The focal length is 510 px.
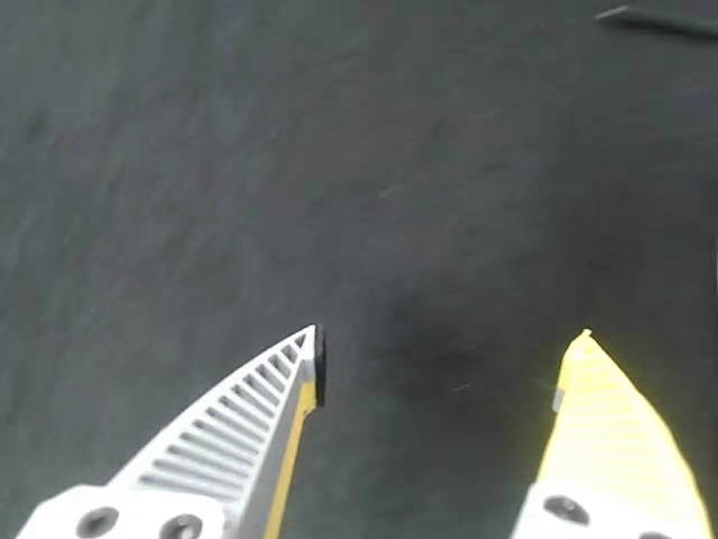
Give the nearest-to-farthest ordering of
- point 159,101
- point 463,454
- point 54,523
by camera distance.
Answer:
point 54,523, point 463,454, point 159,101

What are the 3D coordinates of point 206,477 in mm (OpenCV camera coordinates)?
(-23, 35, 83)

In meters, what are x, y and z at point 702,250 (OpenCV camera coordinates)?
(0.134, -0.005, 0.192)

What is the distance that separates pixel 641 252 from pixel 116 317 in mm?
193

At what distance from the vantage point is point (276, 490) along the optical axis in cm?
9.3

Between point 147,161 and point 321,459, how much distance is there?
126 mm

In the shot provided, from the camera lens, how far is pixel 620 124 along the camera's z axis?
0.663 feet

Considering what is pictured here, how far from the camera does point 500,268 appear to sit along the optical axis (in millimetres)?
189

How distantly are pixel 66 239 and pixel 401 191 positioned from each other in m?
0.12

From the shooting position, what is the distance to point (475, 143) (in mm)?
199

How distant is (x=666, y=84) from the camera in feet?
0.68

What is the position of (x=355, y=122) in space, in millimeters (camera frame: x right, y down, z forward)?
(3, -55, 199)

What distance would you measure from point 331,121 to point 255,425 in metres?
0.14

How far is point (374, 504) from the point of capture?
17.1 cm

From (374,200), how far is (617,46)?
0.395 ft

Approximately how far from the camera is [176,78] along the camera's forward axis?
20.1 cm

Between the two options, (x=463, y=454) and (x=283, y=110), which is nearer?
(x=463, y=454)

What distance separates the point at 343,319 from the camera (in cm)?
18.3

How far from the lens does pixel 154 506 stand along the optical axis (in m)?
0.07

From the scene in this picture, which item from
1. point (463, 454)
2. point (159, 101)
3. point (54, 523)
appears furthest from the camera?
point (159, 101)

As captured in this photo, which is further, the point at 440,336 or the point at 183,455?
the point at 440,336

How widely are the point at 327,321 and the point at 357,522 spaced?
0.220 feet

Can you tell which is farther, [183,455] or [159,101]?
[159,101]
